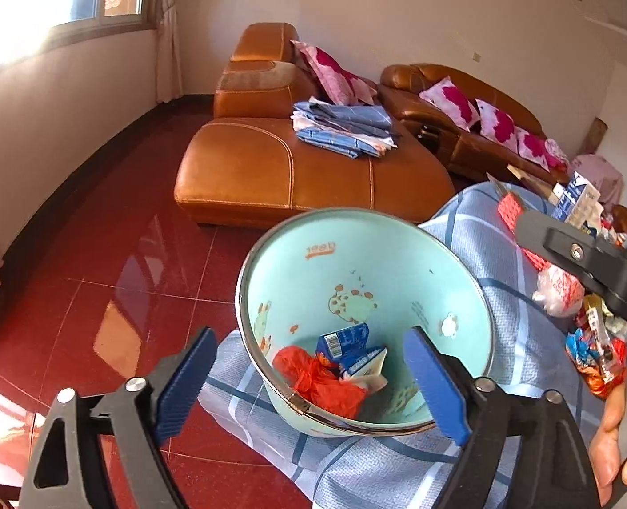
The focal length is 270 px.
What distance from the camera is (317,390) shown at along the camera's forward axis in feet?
1.041

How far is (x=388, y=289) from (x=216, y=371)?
0.266 metres

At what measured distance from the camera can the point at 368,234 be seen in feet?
0.979

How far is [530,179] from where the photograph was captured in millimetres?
1171

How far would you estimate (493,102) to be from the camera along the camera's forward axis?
1.921 metres

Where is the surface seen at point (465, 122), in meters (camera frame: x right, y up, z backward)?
(1.218, 1.058, -1.768)

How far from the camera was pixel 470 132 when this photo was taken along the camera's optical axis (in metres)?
1.794

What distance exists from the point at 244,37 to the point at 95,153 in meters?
1.135

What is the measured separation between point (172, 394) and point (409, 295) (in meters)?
0.294

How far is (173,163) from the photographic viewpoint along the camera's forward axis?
55.60 inches

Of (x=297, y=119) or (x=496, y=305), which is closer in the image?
(x=496, y=305)

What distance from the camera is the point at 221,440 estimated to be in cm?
55.0

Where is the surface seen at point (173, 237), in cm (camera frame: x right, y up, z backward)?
(-56.3, 6.8, -100.4)

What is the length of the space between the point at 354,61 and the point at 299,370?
2.636m

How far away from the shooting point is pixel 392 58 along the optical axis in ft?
6.668

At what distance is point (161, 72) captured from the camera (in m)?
1.689

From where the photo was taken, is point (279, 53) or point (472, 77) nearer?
point (279, 53)

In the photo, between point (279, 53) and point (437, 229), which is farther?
point (279, 53)

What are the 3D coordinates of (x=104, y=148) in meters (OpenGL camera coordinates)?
(-1.374, 0.707, -1.315)

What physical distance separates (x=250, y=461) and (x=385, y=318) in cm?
52.8

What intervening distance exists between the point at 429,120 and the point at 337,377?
1.826 metres

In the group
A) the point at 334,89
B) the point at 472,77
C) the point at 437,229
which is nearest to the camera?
the point at 437,229

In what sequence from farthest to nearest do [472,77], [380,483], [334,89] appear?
[472,77]
[334,89]
[380,483]
